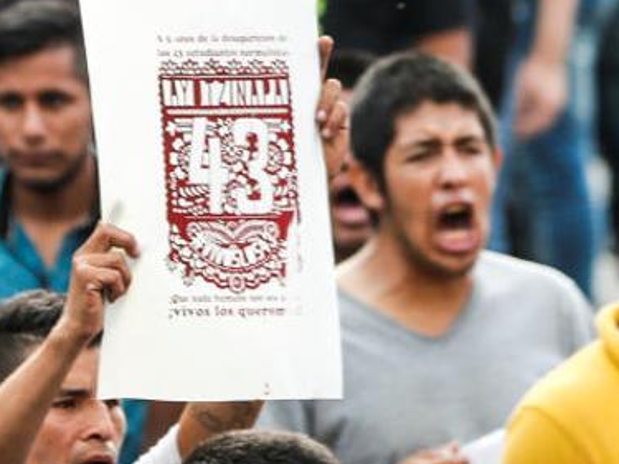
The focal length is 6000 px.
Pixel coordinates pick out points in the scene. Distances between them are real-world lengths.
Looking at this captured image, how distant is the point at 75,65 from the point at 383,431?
2.11 metres

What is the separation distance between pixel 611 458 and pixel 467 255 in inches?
44.1

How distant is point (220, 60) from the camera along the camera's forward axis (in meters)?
11.0

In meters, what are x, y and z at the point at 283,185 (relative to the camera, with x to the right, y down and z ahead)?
(-0.05, -0.09, 11.08)

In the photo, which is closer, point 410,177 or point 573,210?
point 410,177

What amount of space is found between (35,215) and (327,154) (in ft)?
12.9

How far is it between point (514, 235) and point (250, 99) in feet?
35.1

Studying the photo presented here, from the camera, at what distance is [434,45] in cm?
1800

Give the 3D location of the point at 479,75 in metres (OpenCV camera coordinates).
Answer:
(0.59, -0.54, 20.78)

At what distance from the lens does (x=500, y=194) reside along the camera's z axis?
20.3 metres

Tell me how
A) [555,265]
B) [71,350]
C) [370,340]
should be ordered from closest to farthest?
[71,350]
[370,340]
[555,265]

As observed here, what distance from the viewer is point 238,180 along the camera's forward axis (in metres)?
11.0

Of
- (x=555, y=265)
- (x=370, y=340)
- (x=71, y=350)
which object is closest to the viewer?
(x=71, y=350)

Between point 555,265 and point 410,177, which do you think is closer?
point 410,177

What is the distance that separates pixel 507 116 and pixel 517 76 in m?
0.27

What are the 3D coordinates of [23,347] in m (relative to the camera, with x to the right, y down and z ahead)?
(-0.59, 0.24, 12.46)

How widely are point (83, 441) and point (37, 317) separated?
0.60 meters

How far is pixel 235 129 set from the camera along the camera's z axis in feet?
36.0

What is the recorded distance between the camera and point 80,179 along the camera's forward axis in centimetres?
1524

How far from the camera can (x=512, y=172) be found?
20.7 m

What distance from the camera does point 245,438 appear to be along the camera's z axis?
1055 cm

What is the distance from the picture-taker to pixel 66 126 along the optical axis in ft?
50.2

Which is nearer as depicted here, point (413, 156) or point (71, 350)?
point (71, 350)
